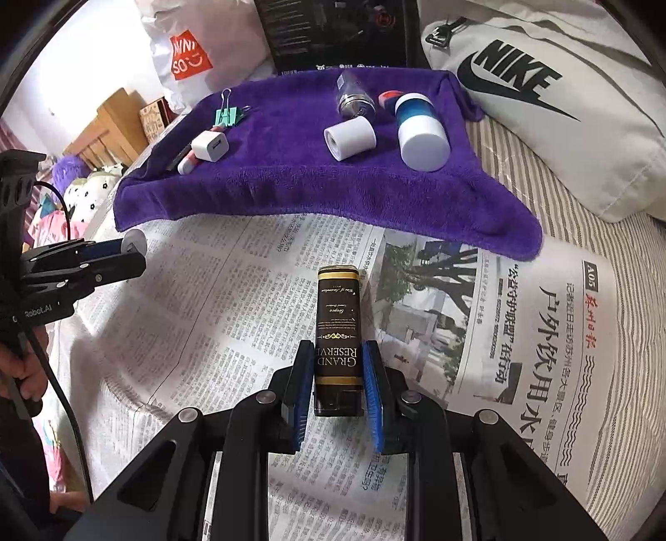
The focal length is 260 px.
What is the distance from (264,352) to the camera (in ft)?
0.433

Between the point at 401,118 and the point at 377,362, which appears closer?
the point at 377,362

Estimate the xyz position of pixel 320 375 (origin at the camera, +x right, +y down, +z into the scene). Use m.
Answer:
(-0.008, 0.041, 0.109)

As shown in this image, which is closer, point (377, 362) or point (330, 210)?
point (377, 362)

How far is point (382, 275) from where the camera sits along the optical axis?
0.140m

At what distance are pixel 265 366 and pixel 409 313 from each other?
81 millimetres

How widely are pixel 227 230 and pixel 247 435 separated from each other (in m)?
0.155

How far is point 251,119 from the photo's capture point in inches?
9.80

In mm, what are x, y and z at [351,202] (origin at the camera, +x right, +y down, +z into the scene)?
(8, -48, 146)

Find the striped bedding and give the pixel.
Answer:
[555, 206]

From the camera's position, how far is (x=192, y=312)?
0.151 metres

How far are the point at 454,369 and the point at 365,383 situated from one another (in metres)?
0.049

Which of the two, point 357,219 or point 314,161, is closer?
point 357,219

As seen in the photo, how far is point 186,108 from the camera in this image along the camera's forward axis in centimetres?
32.7

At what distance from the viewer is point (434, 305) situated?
5.03 inches

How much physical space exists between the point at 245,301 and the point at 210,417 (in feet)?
0.286

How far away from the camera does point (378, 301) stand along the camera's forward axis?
0.134 metres

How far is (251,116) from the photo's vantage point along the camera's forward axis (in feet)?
0.828
